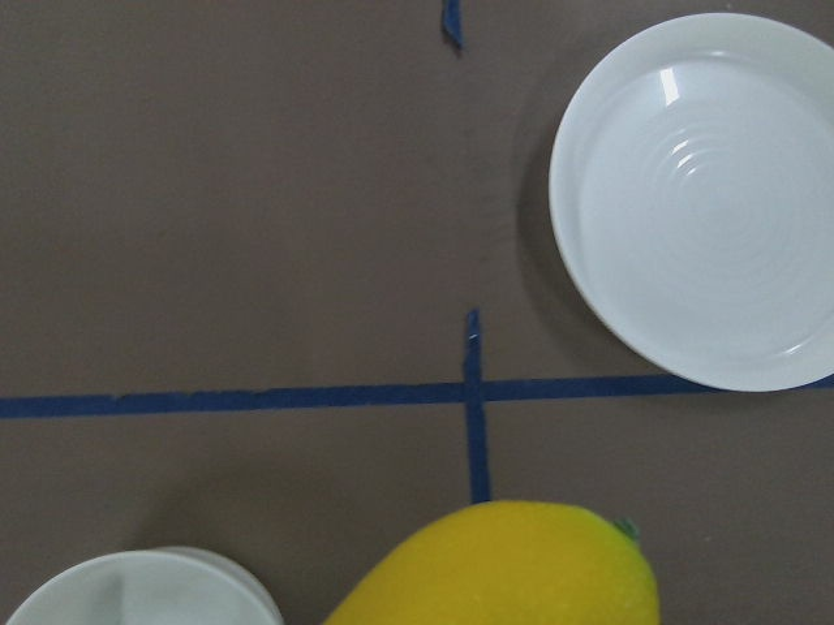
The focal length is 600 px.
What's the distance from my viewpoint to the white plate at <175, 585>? The camera sees the white plate at <175, 585> at a depth of 270 millimetres.
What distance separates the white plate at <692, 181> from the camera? The z-distance from the camera to the white plate at <692, 181> is 301 millimetres.
